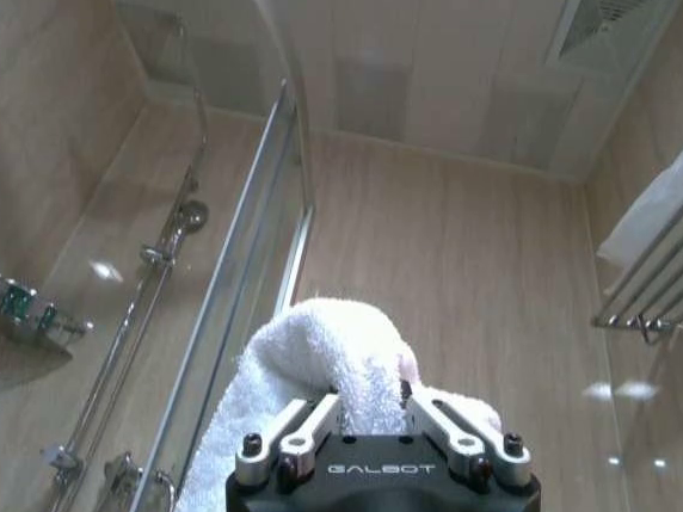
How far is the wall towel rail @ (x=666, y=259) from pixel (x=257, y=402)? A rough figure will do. About 946 mm.
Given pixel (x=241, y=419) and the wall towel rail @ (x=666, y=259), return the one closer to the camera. It looks like pixel (x=241, y=419) is nearer.
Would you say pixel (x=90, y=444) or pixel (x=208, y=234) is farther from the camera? Pixel (x=208, y=234) is the more distant one.
